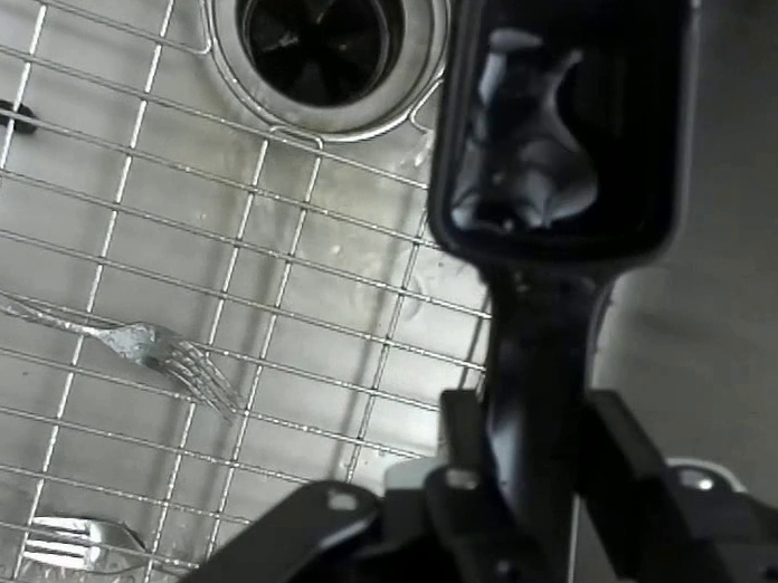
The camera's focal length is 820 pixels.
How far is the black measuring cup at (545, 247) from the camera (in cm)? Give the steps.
True size ~ 3.9 cm
Edges: (434, 235), (649, 260)
Apparent size = sqrt((649 - 434)**2 + (260 - 235)**2) = 216 px
Distance from the camera = focal length * true size / apparent size = 820 * 3.9 / 216 = 14.8 cm
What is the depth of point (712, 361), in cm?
36.3
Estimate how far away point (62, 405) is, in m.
0.406
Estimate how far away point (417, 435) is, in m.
0.442
